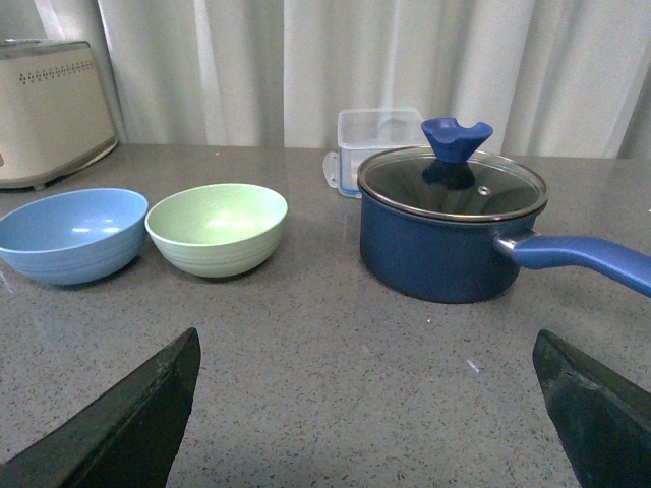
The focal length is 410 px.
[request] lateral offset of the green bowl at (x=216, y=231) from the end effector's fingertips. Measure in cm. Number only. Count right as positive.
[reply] -13.0
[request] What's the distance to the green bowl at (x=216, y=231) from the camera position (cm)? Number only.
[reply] 44.6
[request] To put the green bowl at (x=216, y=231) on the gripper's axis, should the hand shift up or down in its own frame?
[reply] down
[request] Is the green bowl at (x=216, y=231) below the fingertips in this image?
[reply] no
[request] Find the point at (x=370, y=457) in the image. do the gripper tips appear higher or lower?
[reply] higher
